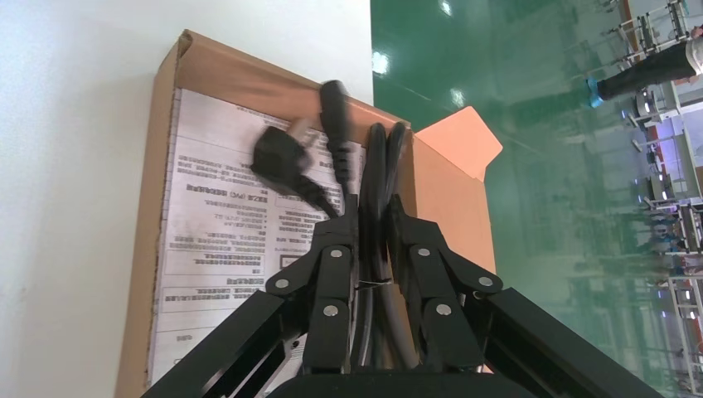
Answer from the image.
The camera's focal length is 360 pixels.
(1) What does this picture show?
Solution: Your black gripper is holding a tied black power cable over an open cardboard box with a printed sheet inside.
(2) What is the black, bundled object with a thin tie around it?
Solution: A power cable
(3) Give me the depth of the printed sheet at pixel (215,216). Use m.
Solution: Approximately 0.223 m
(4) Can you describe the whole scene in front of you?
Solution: An open cardboard box with a printed paper in it sits on a white surface, and your gripper is holding a bundled black cable above it. Beyond the surface is a shiny green floor. At the far right, part of a person in dark trousers and blue footwear can be seen near some racks or workstations.
